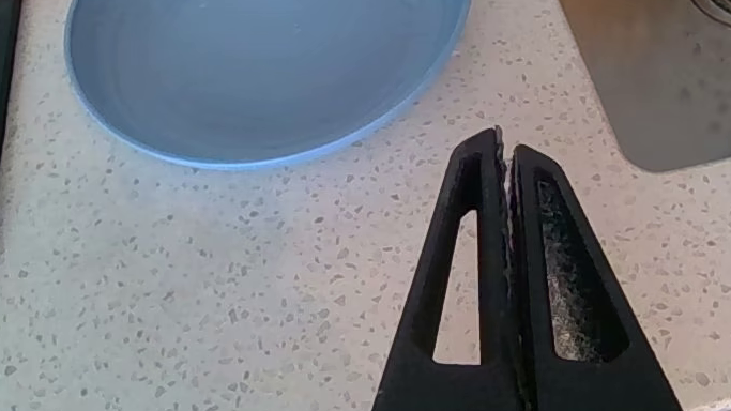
what depth is the spot at pixel [212, 119] at
Round it. Use a full sentence.
The camera sees the spot at pixel [212, 119] at a depth of 34 cm.
what depth is the spot at pixel [3, 239] at
Round it. Use a full sentence.
The camera sees the spot at pixel [3, 239] at a depth of 33 cm.
what depth is the spot at pixel [222, 88] at
Round it. Use a full sentence.
The camera sees the spot at pixel [222, 88] at a depth of 35 cm.
what depth is the spot at pixel [710, 74] at
Round it. Use a full sentence.
The camera sees the spot at pixel [710, 74] at a depth of 59 cm.
what depth is the spot at pixel [174, 3] at
Round it. Use a full sentence.
The camera sees the spot at pixel [174, 3] at a depth of 39 cm.
what depth is the spot at pixel [686, 326] at
Round it. Use a full sentence.
The camera sees the spot at pixel [686, 326] at a depth of 26 cm.
What's the distance between the spot at pixel [710, 74] and the spot at pixel [686, 326]? Round it. Use a full sentence.
The Euclidean distance from the spot at pixel [710, 74] to the spot at pixel [686, 326] measures 41 cm.
